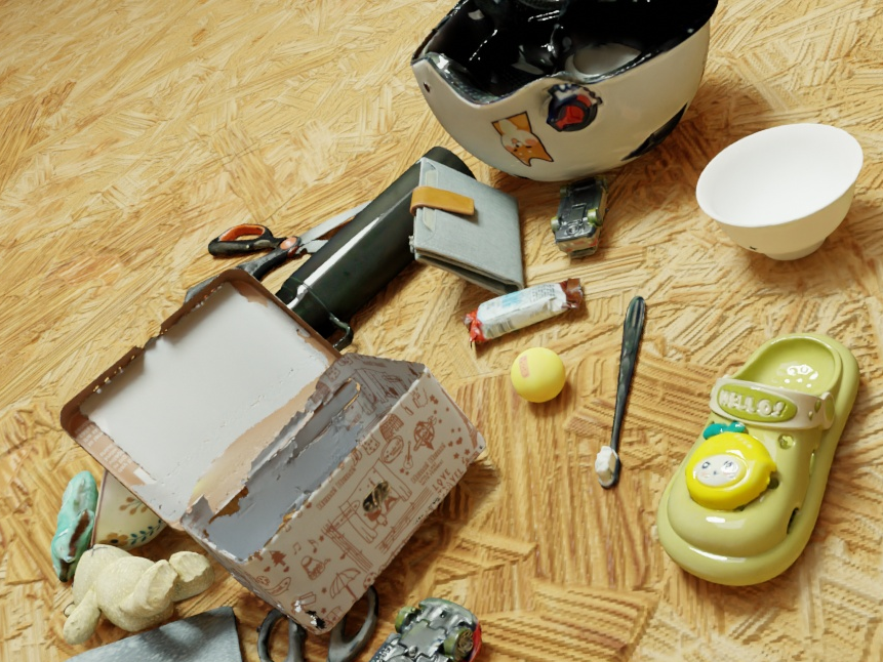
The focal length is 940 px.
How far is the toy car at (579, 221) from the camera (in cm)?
81.3
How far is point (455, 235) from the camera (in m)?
0.797
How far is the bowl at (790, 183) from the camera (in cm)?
69.7
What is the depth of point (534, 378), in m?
0.667
